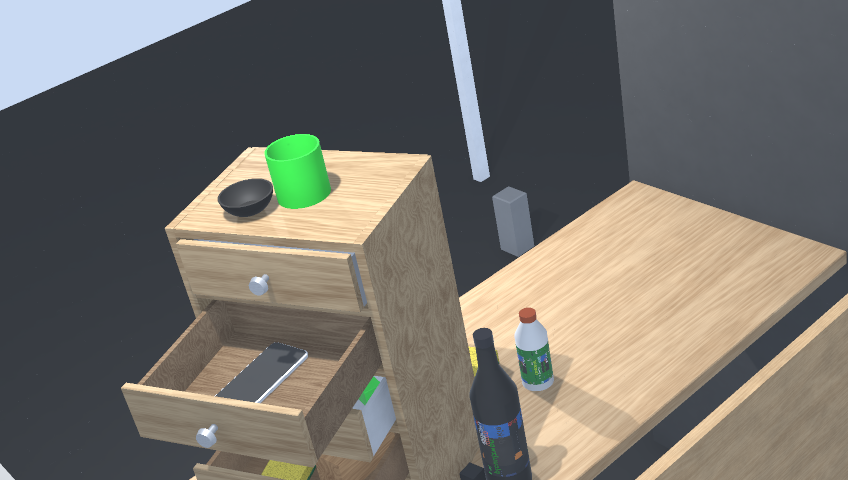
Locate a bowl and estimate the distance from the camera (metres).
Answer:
(246, 197), 1.661 metres

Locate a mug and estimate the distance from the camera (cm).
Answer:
(298, 174), 159.3 cm

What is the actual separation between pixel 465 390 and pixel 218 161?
3291 mm

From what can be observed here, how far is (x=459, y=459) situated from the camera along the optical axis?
1874 mm

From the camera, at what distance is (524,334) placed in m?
1.99

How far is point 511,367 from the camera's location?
6.952 ft

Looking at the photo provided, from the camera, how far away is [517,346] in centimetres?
201.6

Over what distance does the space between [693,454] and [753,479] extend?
0.660 feet

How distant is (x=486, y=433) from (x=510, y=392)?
0.268 feet

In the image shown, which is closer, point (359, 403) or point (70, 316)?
point (359, 403)

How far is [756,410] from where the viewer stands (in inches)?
64.72

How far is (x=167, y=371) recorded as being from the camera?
1.62m

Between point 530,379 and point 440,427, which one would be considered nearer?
point 440,427

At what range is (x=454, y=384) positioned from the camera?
1832 millimetres

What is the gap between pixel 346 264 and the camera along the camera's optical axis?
1.52 meters

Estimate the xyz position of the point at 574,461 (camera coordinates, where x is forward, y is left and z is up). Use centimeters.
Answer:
(188.3, -25.0, -36.7)

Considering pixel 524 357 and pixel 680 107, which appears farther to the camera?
pixel 680 107

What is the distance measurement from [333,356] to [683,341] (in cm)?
74.5

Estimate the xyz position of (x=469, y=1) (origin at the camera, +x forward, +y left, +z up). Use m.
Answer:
(6.081, -0.244, 1.277)
